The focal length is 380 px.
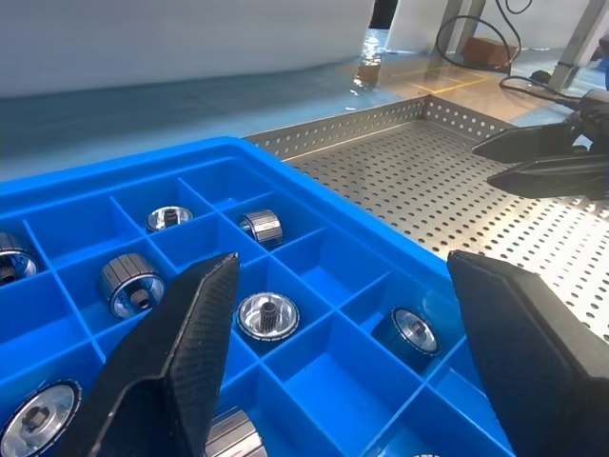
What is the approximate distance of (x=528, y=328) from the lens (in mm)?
68

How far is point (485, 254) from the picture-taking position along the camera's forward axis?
33.0 centimetres

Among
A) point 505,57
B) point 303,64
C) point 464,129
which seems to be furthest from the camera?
point 505,57

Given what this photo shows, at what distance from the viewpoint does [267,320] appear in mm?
199

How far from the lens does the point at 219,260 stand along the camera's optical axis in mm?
93

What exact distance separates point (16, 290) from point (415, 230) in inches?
11.88

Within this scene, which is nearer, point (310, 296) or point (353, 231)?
point (310, 296)

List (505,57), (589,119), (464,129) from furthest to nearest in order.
(505,57) → (464,129) → (589,119)

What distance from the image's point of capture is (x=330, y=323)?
20.0 cm

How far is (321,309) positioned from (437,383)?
0.074m

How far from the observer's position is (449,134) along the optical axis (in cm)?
58.9

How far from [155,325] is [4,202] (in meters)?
0.222

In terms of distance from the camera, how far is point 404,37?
1.017 metres

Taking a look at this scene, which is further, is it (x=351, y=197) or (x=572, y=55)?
(x=572, y=55)

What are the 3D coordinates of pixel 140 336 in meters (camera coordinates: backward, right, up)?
(-0.067, -0.029, -0.019)

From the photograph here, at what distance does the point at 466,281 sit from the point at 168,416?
0.073m

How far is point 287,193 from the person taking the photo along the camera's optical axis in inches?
11.11

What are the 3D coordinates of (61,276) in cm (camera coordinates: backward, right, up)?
(-20.2, -13.1, -2.4)

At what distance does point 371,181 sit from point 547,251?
0.188m

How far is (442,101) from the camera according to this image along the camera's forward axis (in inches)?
24.13

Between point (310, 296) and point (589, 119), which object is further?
point (589, 119)

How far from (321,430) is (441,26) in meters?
1.185

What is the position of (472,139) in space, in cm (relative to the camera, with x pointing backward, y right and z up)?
(-57.9, 27.2, 14.9)
